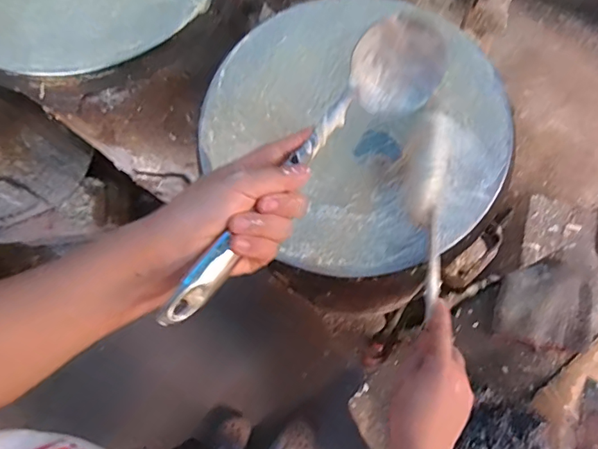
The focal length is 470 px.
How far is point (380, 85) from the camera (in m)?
0.339
